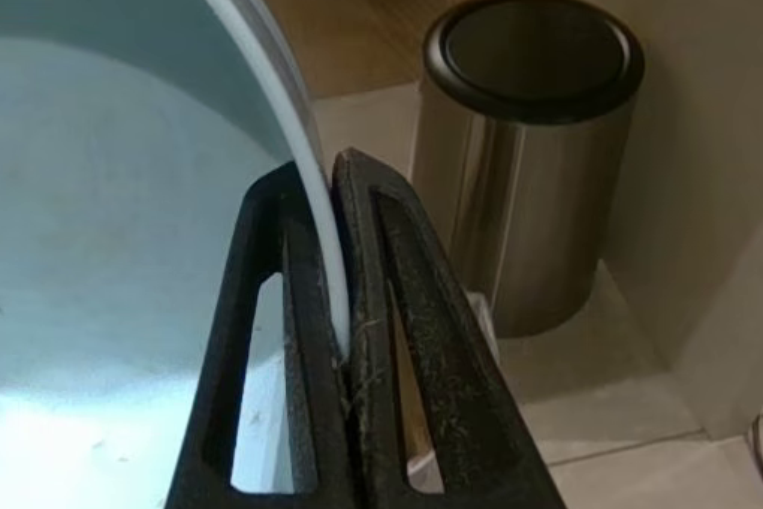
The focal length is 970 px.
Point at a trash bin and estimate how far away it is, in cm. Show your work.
Pixel: (534, 60)
Edges: (416, 138), (614, 186)
Span in pixels = sqrt((614 - 416)^2 + (186 - 138)^2) = 204 px
Actual span ≈ 19.8 cm
Depth = focal length * actual span / span in pixels = 970 * 19.8 / 204 = 94.1 cm
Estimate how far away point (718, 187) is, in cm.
87.6
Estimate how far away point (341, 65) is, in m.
1.467
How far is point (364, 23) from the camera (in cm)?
153.8
